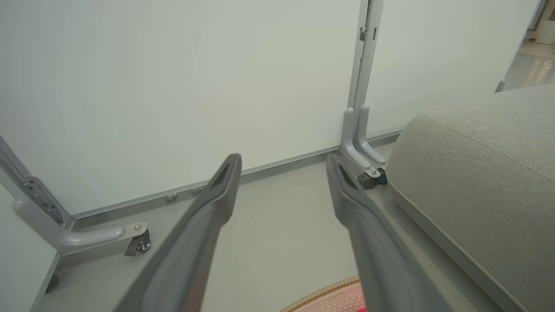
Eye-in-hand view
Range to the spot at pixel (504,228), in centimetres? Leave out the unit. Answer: 34
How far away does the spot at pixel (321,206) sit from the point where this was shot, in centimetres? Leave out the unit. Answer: 67
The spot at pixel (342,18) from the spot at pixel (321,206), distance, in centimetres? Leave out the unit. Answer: 55
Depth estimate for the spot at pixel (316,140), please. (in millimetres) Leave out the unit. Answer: 768
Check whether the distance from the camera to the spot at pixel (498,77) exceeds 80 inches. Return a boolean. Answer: false
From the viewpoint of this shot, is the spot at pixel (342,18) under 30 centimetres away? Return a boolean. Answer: false
